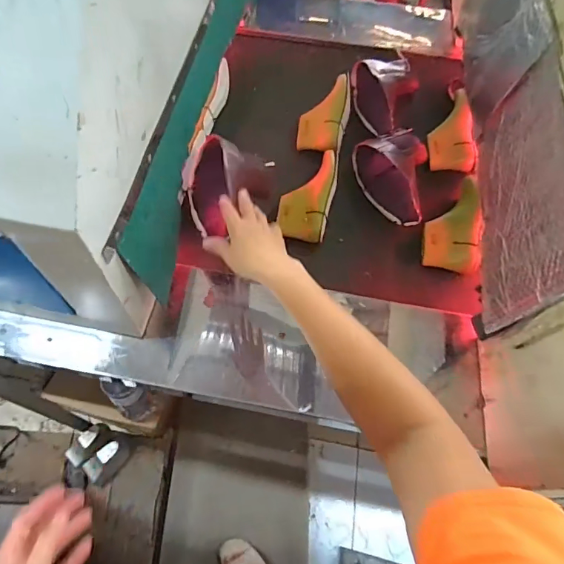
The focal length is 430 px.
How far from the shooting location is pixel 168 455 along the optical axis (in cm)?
135.1

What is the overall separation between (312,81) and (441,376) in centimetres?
77.8

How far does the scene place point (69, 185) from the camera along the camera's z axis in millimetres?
428

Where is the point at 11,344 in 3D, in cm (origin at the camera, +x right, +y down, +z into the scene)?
(-49.4, 11.2, 76.3)

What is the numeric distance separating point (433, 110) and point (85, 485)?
1406 millimetres

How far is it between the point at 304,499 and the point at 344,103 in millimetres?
1111

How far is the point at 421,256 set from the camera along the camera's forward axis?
892mm

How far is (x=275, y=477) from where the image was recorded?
1350mm

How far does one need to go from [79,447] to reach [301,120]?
1.064m

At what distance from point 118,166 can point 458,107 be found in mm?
851

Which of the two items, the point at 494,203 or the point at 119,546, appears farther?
the point at 119,546

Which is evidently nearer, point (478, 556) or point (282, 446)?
point (478, 556)

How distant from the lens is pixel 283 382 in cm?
147.2

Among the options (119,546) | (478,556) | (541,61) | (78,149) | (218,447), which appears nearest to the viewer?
(478,556)

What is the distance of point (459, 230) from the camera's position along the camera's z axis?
34.98 inches

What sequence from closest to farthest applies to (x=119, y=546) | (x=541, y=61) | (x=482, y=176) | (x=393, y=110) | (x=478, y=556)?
1. (x=478, y=556)
2. (x=541, y=61)
3. (x=482, y=176)
4. (x=393, y=110)
5. (x=119, y=546)

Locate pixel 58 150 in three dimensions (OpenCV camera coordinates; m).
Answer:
(-0.228, -0.135, 0.416)

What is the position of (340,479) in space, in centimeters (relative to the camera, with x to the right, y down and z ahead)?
(16.8, 58.6, 136.3)

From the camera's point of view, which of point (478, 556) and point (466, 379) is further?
point (466, 379)

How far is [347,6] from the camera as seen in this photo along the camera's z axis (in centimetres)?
145.5

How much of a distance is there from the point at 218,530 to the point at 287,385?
45.7 centimetres

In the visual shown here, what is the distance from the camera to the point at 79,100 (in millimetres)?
402

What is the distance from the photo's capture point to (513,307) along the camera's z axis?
2.228 ft
